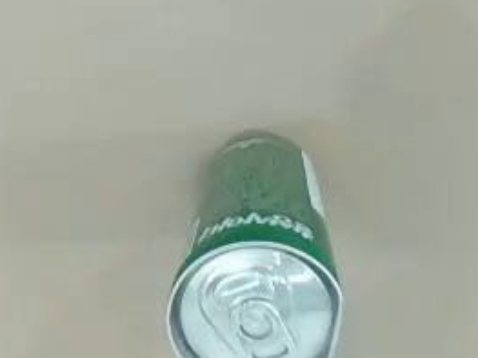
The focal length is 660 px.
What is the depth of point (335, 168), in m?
0.307
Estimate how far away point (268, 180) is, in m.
0.230
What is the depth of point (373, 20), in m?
0.277
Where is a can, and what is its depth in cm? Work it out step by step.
Pixel: (253, 311)
Opposite edges: (190, 248), (338, 285)
Size in the image = sqrt((338 - 190)^2 + (285 - 248)^2) = 153 px
Real size: about 4.4 cm
Depth = focal length * real size / size in the image = 660 * 4.4 / 153 = 19.0 cm
